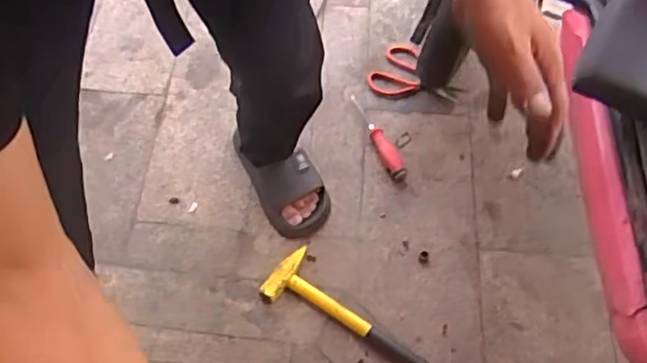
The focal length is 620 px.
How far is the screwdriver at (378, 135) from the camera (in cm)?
115.5
